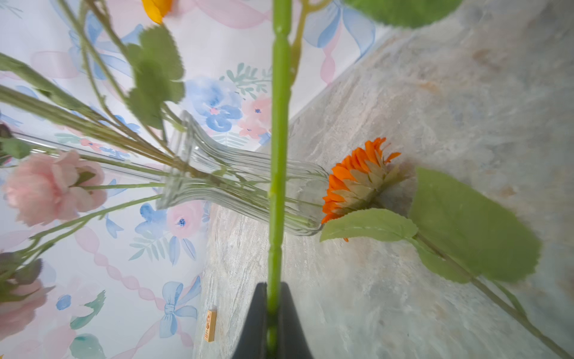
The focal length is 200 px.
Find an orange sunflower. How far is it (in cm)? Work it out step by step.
Position in the image: (357, 183)
Edges: (341, 162), (371, 202)
Apparent size = sqrt((371 - 341)^2 + (202 - 162)^2) = 50 px
Real size: about 4.8 cm
Distance from the camera = focal length * real size / apparent size = 200 * 4.8 / 50 = 19.2 cm
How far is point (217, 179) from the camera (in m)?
0.213
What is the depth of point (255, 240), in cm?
44.7
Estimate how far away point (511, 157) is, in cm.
15.9
